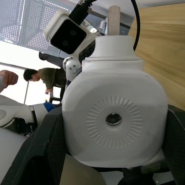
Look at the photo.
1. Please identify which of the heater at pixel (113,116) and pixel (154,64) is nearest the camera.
The heater at pixel (113,116).
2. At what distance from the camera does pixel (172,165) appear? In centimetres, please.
~7cm.
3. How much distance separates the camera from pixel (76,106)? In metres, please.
~0.08m.
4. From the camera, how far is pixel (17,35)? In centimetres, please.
~134cm.
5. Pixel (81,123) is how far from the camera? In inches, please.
~3in.
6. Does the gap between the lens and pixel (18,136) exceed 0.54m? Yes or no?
No.
